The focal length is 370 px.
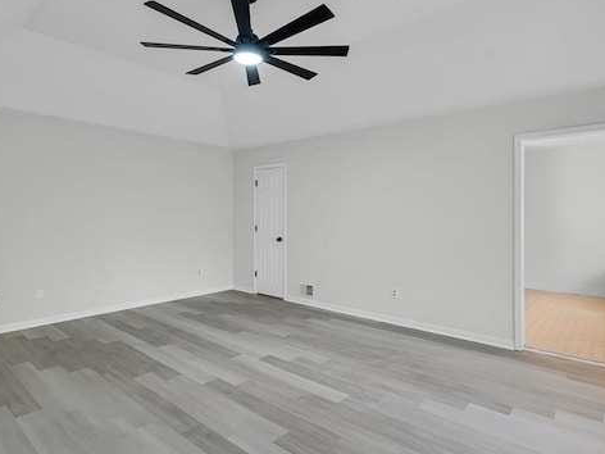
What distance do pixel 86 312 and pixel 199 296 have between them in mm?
1726

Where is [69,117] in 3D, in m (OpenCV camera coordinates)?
(-3.00, -1.42, 4.77)

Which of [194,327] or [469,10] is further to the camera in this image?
[194,327]

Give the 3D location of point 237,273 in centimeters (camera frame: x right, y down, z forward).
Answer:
(-121, 88, 702)

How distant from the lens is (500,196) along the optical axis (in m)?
3.94

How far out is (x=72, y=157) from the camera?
5.04 m

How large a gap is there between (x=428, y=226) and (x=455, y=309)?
3.35 feet

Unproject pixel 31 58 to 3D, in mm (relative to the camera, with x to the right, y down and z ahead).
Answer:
(-2946, -1840, 4007)

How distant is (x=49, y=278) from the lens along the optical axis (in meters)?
4.89

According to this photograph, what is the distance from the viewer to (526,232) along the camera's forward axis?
7232 millimetres

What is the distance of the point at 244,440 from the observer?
7.82 feet

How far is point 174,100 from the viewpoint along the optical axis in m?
5.32

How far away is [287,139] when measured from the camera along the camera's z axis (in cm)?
594

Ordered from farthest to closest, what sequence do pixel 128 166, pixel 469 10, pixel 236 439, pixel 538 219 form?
pixel 538 219 > pixel 128 166 > pixel 469 10 > pixel 236 439

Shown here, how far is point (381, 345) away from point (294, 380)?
1.25 meters

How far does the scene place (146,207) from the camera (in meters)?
5.82

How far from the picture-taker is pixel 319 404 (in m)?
2.82

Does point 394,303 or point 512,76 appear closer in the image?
point 512,76

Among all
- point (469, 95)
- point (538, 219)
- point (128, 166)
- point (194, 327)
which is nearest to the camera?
point (469, 95)

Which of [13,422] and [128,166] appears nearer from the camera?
[13,422]

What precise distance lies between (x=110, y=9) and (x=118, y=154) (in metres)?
2.61

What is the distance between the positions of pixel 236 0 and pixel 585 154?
7107mm

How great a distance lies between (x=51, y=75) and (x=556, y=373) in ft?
20.0
